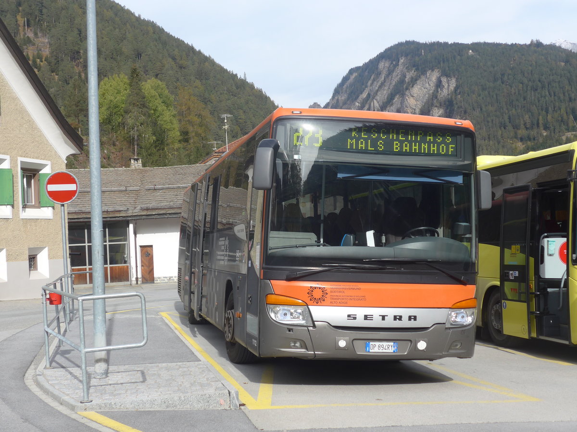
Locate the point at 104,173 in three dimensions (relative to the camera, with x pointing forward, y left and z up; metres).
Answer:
(42.53, 11.68, 2.73)

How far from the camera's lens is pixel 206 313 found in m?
11.3

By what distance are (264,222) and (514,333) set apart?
17.1 ft

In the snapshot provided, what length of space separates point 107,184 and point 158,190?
3.48m

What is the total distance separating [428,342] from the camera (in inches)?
286

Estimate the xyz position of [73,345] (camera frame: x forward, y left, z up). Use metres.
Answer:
(6.95, 2.22, -1.35)

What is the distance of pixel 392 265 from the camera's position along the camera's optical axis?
7.24 metres

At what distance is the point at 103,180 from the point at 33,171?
14896 millimetres

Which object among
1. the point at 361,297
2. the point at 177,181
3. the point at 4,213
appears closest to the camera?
the point at 361,297

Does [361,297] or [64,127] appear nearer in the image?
[361,297]

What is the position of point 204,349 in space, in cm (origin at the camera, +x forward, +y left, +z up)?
(1060, 133, -211)

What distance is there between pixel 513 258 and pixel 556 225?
945mm

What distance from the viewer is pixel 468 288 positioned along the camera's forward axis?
748 cm

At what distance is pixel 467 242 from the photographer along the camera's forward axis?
7.56 metres

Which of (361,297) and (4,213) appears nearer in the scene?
(361,297)

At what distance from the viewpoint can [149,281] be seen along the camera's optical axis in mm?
36625

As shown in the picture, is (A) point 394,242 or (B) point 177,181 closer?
(A) point 394,242

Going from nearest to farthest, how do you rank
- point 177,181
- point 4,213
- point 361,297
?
point 361,297, point 4,213, point 177,181

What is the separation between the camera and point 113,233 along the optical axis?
36.6 metres

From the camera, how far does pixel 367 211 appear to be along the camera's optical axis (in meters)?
7.37

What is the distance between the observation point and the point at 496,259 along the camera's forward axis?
11.1 m

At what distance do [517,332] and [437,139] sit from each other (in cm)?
419

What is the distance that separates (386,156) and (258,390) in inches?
117
